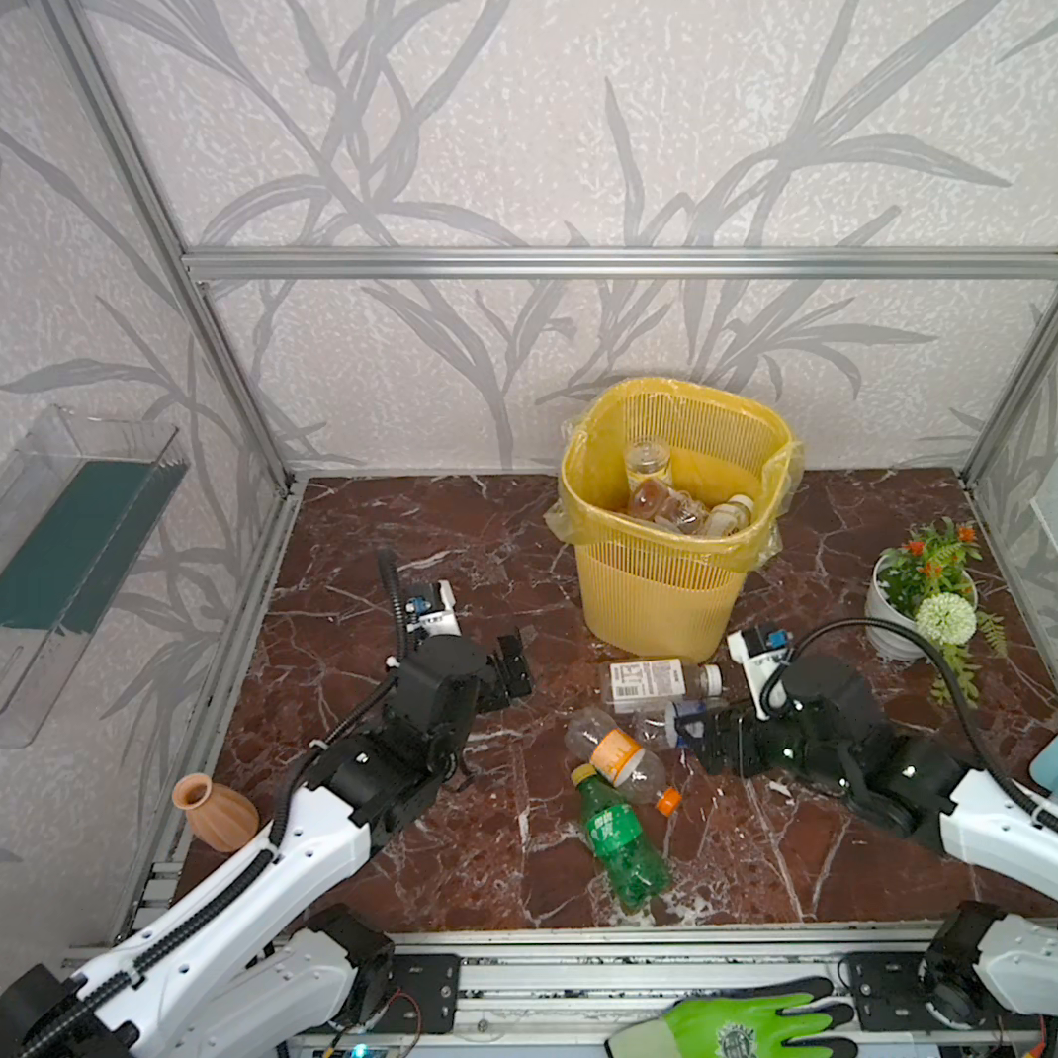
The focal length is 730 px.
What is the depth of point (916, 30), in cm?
78.3
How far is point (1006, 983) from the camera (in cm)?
61.6
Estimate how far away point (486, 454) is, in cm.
124.4
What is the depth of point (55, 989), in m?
0.41
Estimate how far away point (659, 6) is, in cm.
76.4
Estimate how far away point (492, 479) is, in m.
1.23
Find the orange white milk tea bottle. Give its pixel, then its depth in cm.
(728, 519), 92.9 cm
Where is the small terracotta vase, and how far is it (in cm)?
(213, 809), 76.8 cm
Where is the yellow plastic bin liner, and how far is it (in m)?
(692, 464), 0.999 m
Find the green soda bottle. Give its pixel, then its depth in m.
(641, 879), 0.773 m
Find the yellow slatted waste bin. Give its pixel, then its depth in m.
(654, 588), 0.843 m
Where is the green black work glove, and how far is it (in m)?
(728, 1056), 0.705 m
